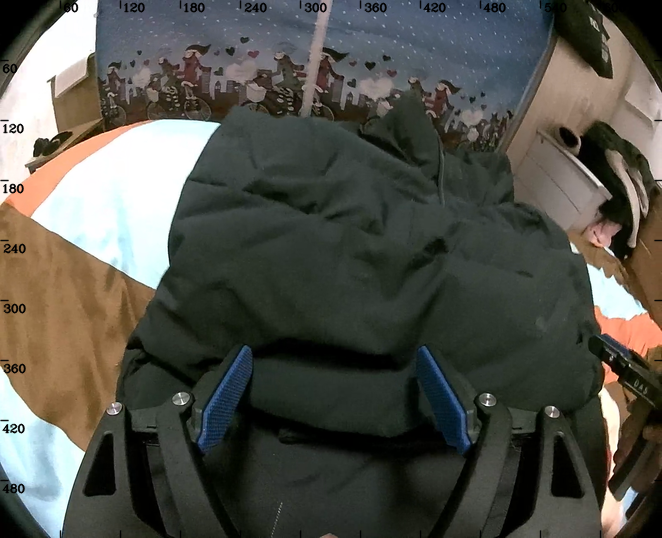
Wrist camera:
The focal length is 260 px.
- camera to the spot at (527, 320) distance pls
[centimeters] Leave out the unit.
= 11.9
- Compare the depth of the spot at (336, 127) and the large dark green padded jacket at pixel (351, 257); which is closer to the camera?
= large dark green padded jacket at pixel (351, 257)
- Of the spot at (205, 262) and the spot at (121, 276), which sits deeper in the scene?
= spot at (121, 276)
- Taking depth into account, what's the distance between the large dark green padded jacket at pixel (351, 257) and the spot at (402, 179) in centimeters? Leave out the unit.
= 14.9
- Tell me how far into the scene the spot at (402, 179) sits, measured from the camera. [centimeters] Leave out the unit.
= 24.2
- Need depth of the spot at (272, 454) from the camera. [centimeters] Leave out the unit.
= 11.7
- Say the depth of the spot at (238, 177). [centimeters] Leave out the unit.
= 15.2
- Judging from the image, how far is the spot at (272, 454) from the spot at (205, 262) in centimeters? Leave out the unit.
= 11.4
